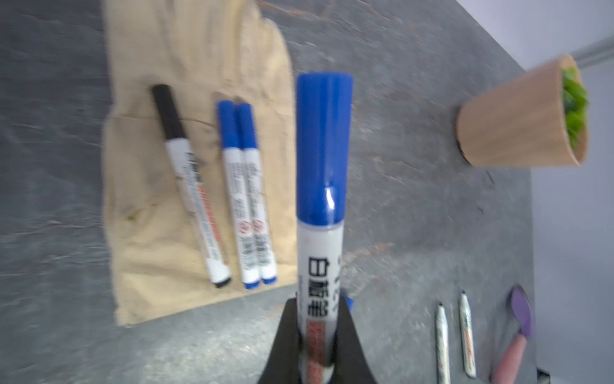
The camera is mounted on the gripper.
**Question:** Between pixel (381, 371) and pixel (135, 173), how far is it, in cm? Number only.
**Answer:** 31.0

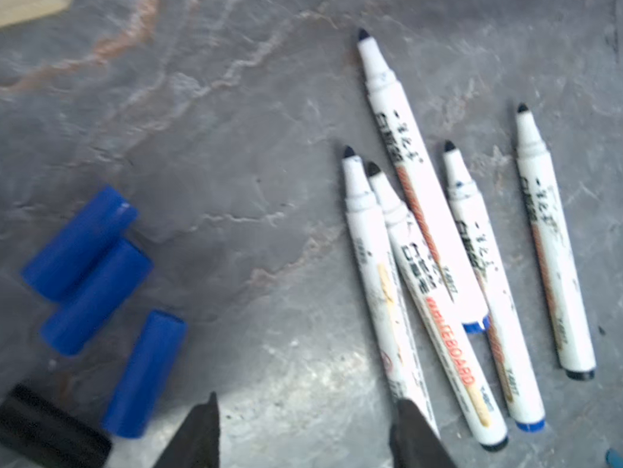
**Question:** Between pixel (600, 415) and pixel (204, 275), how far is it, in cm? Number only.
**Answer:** 21.5

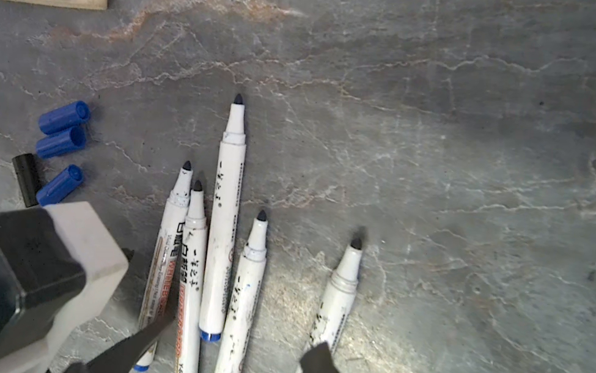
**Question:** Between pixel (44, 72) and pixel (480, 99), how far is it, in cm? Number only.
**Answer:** 25.3

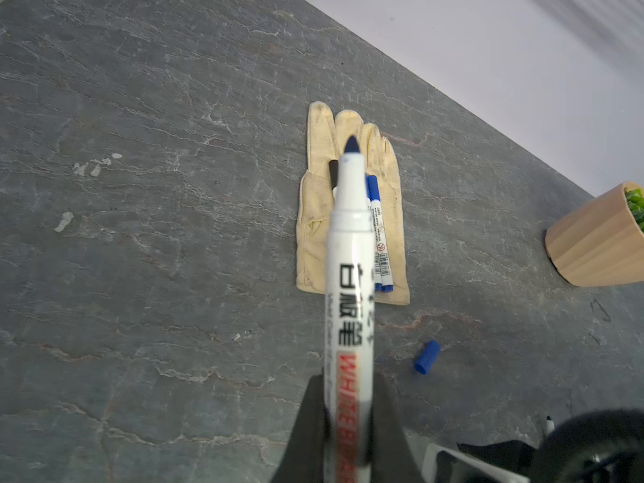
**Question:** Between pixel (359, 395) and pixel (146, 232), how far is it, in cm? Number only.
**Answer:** 24.4

